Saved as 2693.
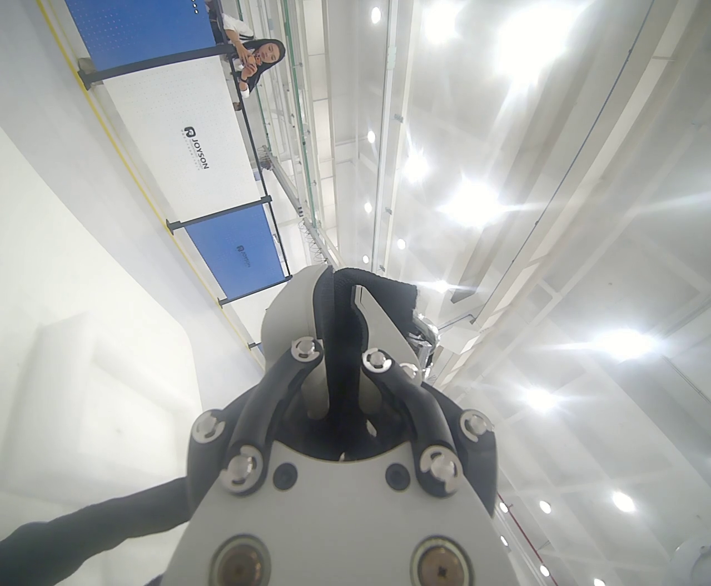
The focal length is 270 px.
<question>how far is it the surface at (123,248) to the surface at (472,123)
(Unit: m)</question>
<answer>roughly 4.61 meters</answer>
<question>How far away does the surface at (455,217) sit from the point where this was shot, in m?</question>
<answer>roughly 4.96 meters</answer>
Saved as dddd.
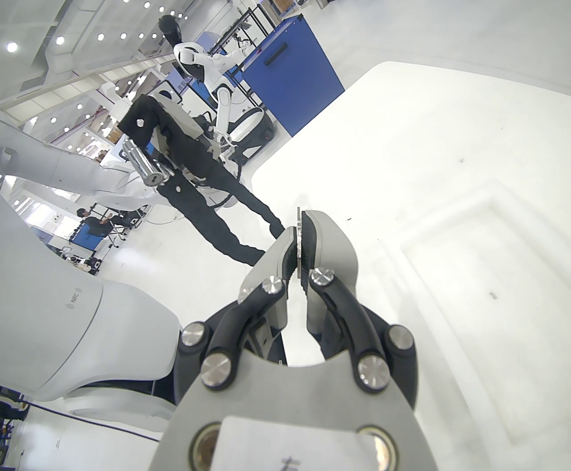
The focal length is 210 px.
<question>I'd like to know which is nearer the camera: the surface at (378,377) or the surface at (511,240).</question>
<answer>the surface at (378,377)</answer>
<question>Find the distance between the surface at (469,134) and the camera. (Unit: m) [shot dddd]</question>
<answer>roughly 0.33 meters</answer>
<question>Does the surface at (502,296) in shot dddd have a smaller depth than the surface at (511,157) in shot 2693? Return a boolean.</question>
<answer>true</answer>
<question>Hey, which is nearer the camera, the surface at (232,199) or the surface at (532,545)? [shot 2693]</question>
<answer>the surface at (232,199)</answer>
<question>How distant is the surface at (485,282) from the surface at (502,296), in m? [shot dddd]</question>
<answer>roughly 0.02 meters</answer>
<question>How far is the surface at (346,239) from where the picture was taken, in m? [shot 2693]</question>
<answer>roughly 8.46 meters</answer>
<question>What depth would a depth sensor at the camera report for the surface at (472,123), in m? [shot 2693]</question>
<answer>roughly 3.94 meters</answer>
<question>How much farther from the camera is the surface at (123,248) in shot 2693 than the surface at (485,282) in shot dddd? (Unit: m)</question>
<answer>1.57 meters</answer>
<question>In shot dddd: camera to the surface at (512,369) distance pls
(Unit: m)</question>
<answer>roughly 0.18 meters</answer>
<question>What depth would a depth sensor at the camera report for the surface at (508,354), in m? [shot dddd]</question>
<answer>roughly 0.19 meters</answer>
